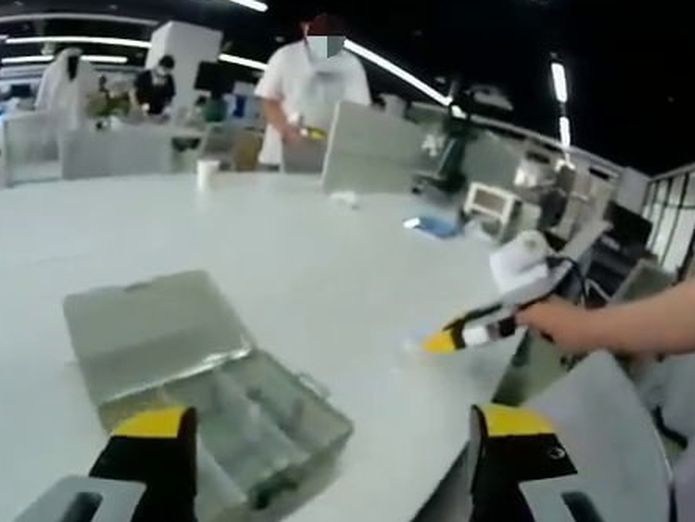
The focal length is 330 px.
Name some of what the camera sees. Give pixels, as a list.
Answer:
- white table (2, 311)
- open clear compartment box (224, 405)

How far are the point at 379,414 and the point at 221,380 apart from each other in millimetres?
160

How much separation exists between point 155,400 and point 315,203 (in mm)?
912

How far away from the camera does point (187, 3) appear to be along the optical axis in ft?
11.551

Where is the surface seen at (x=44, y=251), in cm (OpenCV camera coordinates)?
(-51.3, -1.9, 39.2)

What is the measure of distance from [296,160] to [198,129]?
1.999 m

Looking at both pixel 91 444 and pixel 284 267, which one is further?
pixel 284 267

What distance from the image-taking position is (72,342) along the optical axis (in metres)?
0.204

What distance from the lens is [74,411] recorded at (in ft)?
0.637

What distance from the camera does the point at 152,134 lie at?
1.000 metres

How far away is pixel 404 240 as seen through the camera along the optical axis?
896mm

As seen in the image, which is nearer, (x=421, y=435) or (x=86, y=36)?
(x=421, y=435)

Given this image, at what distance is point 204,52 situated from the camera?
4.506 m

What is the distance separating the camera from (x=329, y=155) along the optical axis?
117.5cm

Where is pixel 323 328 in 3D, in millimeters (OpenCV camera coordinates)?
(-31, 87, 428)

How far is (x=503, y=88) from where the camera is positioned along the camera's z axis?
14.156 feet

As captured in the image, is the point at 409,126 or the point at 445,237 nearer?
the point at 445,237

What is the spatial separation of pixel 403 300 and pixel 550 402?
342 mm
